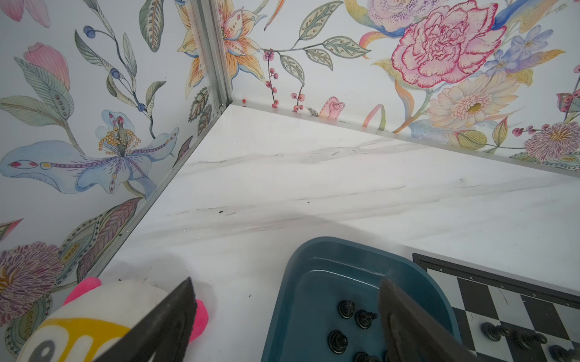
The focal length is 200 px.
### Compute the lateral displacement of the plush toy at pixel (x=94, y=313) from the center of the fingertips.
I'd say 159 mm to the left.

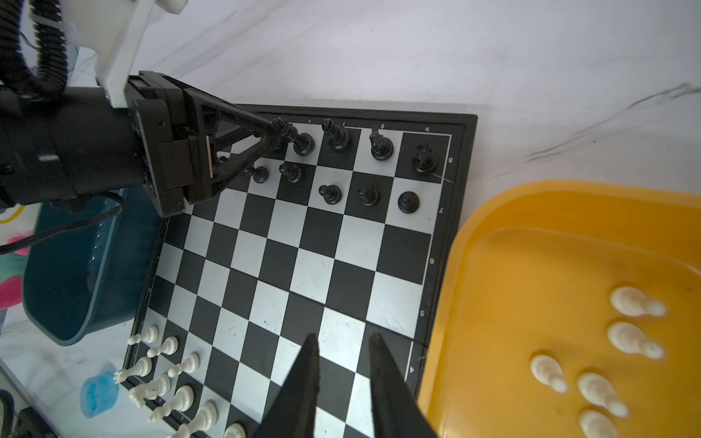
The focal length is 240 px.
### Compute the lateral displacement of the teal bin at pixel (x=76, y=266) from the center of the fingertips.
I'd say 370 mm to the left.

